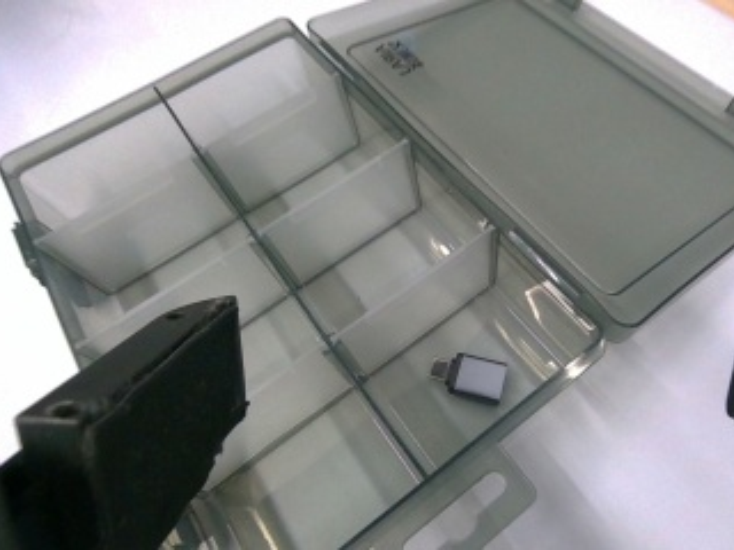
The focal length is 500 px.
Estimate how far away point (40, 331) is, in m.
0.204
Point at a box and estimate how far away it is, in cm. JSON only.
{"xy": [297, 97], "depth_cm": 19.6}
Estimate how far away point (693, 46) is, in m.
0.254
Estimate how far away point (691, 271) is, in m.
0.186
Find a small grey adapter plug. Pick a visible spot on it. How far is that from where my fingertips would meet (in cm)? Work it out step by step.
Where the fingertips would meet: at (474, 303), depth ≈ 11.2 cm
Small grey adapter plug: at (471, 374), depth ≈ 17.6 cm
Ahead = object depth - fingertip depth = 17.6 - 11.2 = 6.4 cm
Right of the fingertips ≈ 0.4 cm
Down from the fingertips ≈ 2.9 cm
Distance = sqrt(ahead^2 + right^2 + down^2) = sqrt(6.4^2 + 0.4^2 + 2.9^2) = 7.0 cm
